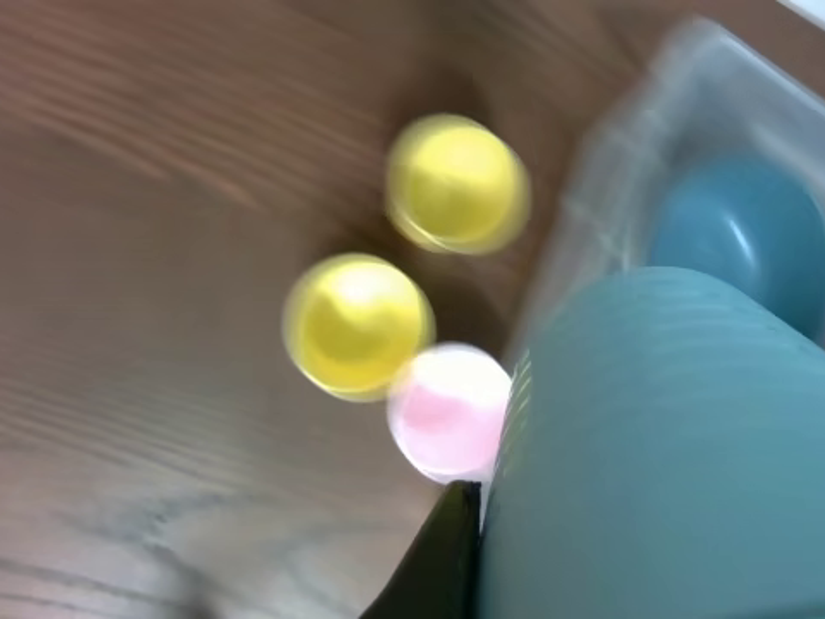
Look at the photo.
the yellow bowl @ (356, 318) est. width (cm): 7.5
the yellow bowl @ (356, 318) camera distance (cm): 33.5
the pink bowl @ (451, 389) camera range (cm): 33.9
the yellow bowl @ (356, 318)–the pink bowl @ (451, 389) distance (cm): 7.1
